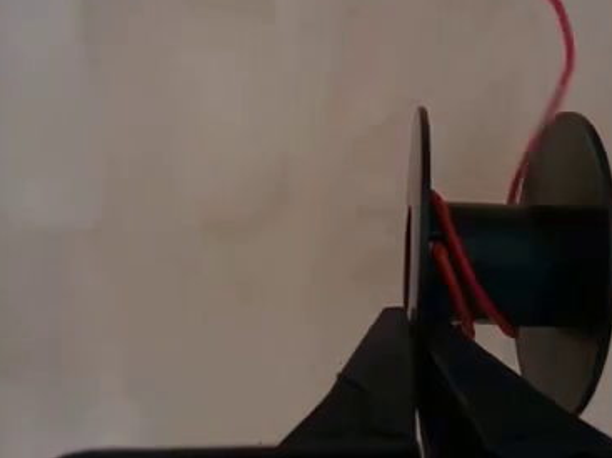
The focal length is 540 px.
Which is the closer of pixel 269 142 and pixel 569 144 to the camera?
pixel 569 144

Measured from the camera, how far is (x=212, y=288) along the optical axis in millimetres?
238

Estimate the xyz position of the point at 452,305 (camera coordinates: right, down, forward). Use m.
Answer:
(0.031, 0.016, 0.110)

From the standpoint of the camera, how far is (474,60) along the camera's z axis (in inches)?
7.45

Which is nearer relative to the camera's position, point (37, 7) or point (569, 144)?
point (569, 144)

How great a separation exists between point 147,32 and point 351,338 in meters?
0.15

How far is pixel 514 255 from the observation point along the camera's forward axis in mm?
112

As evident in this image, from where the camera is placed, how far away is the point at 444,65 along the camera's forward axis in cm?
19.3

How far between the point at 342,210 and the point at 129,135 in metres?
0.10

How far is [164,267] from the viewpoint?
24.5 centimetres

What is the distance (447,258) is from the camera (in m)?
0.11

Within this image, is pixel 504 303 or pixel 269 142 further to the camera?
pixel 269 142

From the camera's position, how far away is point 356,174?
210 mm

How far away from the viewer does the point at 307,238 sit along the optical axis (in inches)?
8.68

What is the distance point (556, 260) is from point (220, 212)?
151mm

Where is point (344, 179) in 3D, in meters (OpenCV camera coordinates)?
(0.015, -0.019, 0.212)

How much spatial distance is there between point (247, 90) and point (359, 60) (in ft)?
0.15

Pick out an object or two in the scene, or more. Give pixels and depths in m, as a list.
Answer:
- small black spool (534,262): 0.111 m
